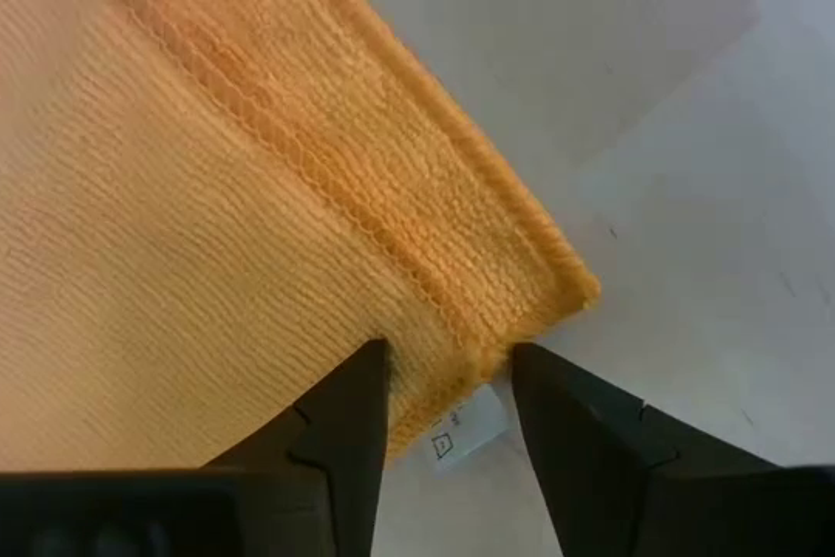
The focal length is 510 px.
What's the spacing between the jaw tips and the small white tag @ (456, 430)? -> 0.018 metres
